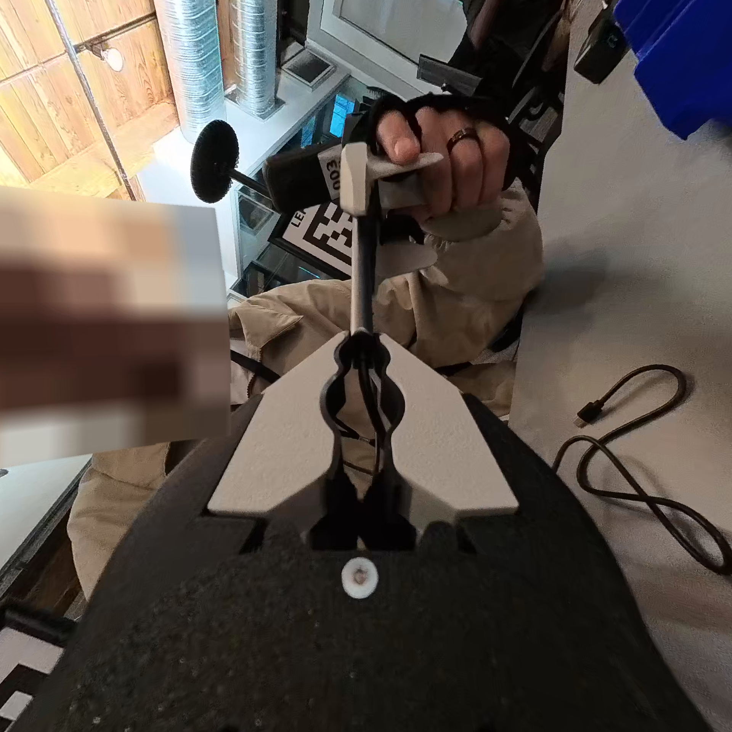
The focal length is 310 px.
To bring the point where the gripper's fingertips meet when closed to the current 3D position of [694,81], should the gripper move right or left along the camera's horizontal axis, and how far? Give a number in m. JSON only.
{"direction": "right", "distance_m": 0.241}

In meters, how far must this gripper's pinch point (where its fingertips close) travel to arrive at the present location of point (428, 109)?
0.186

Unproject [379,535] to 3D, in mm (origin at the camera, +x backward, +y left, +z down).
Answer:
(-285, -13, 158)

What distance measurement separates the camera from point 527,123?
8.558 feet

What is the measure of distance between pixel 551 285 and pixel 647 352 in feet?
0.620

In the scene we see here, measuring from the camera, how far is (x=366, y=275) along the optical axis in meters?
0.149

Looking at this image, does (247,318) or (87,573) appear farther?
(247,318)

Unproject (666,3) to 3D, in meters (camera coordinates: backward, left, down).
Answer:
(-0.318, -0.311, -0.376)

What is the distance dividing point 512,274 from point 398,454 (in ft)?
1.198

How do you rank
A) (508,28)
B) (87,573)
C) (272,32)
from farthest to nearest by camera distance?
(272,32), (508,28), (87,573)

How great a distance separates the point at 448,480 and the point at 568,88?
41.61 inches

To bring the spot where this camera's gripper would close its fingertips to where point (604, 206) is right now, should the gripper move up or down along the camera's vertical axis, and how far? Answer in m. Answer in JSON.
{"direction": "up", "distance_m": 0.173}

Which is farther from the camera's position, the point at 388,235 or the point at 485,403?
the point at 485,403

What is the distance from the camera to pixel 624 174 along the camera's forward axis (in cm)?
35.5

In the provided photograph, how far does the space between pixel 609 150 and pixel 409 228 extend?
38.2cm

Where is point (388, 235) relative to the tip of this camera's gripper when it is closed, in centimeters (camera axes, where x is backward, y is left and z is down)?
(-8.1, -1.8, -8.4)

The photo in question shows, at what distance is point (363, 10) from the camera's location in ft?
12.930

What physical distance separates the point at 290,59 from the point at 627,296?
5.328 m

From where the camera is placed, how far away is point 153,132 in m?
2.825

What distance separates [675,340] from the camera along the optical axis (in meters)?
0.213

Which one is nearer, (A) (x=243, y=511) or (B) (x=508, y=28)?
(A) (x=243, y=511)

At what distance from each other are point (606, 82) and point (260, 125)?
3749mm

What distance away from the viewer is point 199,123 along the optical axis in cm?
275.1

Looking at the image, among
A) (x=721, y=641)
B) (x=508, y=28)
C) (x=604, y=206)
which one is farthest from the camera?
(x=508, y=28)

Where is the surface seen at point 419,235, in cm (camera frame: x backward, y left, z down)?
(-24.5, -4.2, -10.5)

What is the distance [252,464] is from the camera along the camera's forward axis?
2.86 inches

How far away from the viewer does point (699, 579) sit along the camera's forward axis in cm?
14.9
